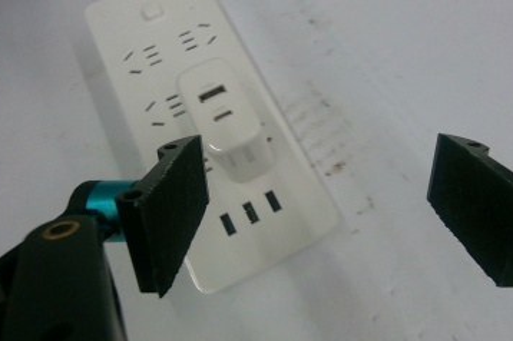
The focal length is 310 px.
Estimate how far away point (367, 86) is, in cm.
23.4
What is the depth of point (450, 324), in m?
0.186
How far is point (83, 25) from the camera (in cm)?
24.8
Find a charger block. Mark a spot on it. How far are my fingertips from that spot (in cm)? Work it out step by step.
Where the fingertips would meet: at (317, 189), depth ≈ 11.2 cm
Charger block: at (191, 90), depth ≈ 19.2 cm
Forward = object depth - fingertip depth = 19.2 - 11.2 = 8.0 cm
Right of the fingertips ≈ -7.2 cm
Down from the fingertips ≈ -5.6 cm
Straight-line distance = √(forward² + right² + down²) = √(8.0² + (-7.2)² + (-5.6)²) = 12.1 cm
